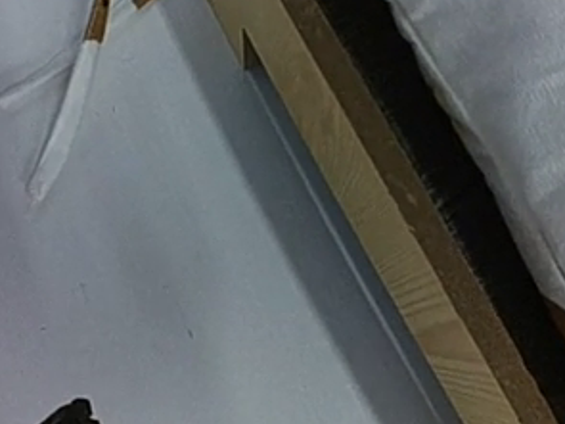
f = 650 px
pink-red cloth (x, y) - no pink-red cloth visible
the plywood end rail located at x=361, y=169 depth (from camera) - 18.9 centimeters
